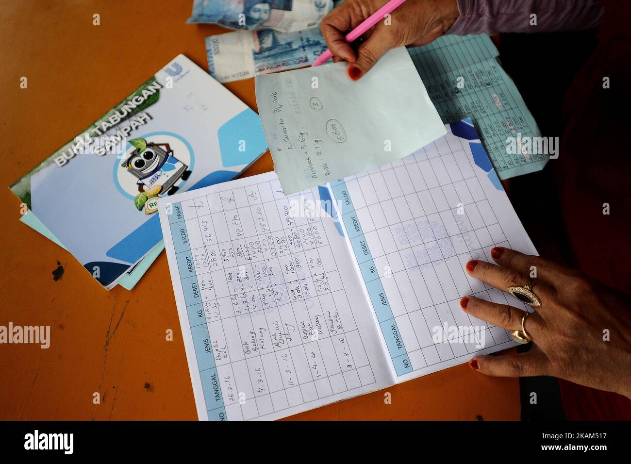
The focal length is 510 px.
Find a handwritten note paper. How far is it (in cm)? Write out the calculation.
Position in the image: (344, 119)
Edges: (265, 132), (431, 104)
Size in pixels = √((431 - 265)² + (132 - 104)²) = 168 px
True size ≈ 16.4 cm
Distance = focal length · true size / size in pixels = 510 · 16.4 / 168 = 49.8 cm
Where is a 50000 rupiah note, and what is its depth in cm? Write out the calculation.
Position in the image: (261, 52)
Edges: (208, 59), (325, 44)
Size in pixels = √((325 - 208)² + (59 - 44)²) = 118 px
True size ≈ 13.0 cm
Distance = focal length · true size / size in pixels = 510 · 13.0 / 118 = 56.2 cm
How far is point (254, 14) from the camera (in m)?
0.55
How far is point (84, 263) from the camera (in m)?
0.45
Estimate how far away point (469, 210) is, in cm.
48.0
